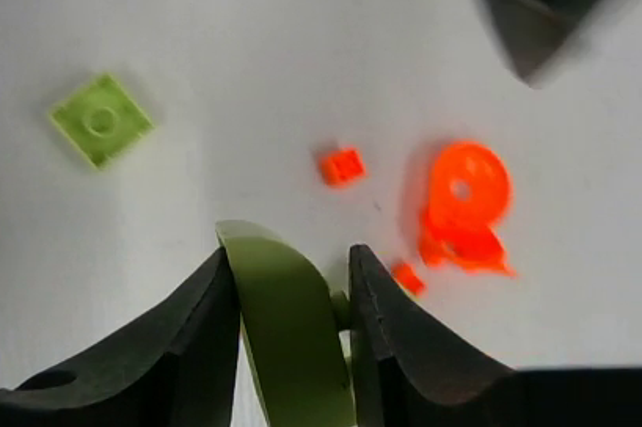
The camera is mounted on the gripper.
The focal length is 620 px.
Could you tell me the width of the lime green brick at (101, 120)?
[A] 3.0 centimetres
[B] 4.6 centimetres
A

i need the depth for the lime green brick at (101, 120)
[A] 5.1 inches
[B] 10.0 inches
B

